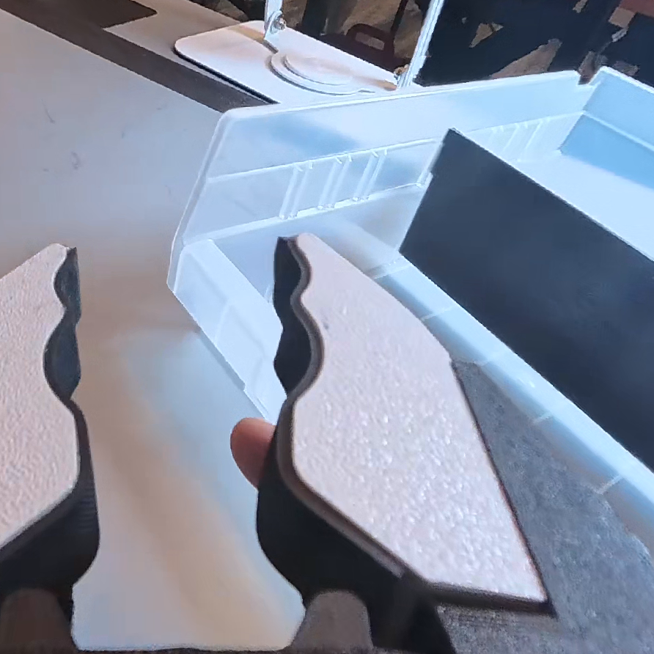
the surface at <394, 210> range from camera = 32 cm
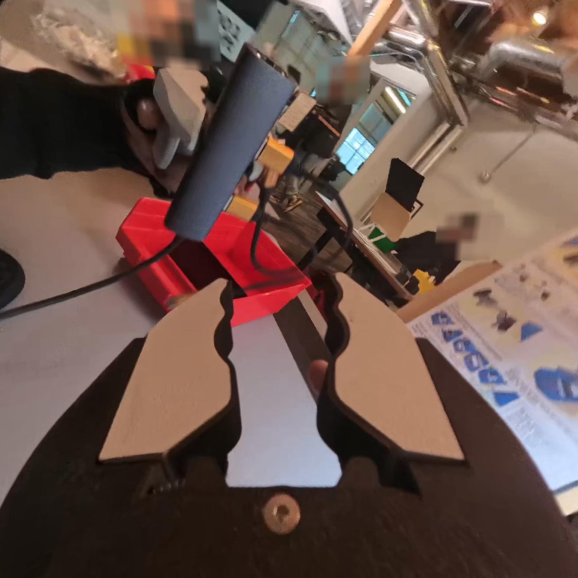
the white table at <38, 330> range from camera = 32 cm
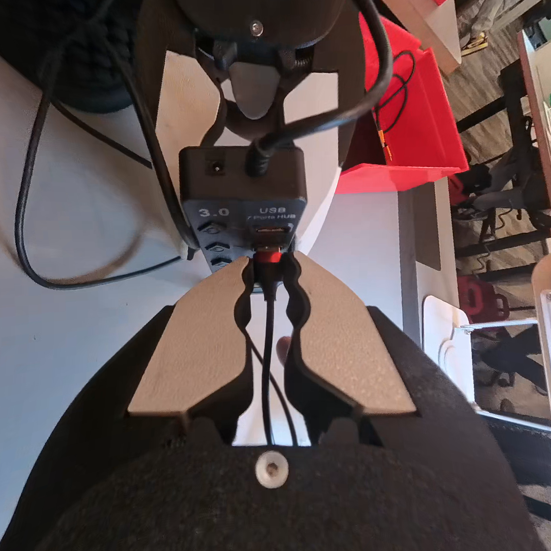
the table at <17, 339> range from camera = 19 cm
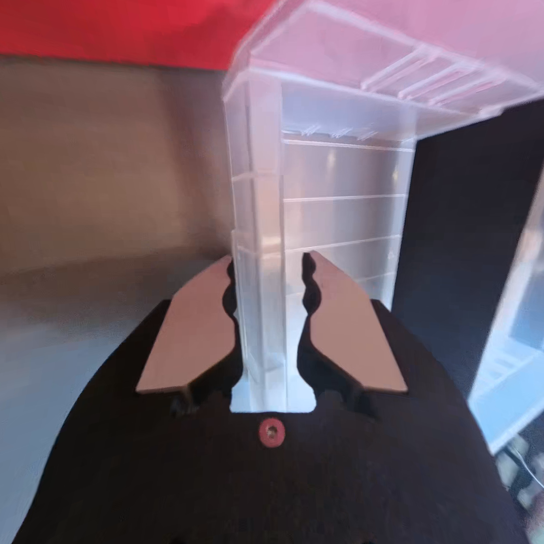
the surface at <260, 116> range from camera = 9 cm
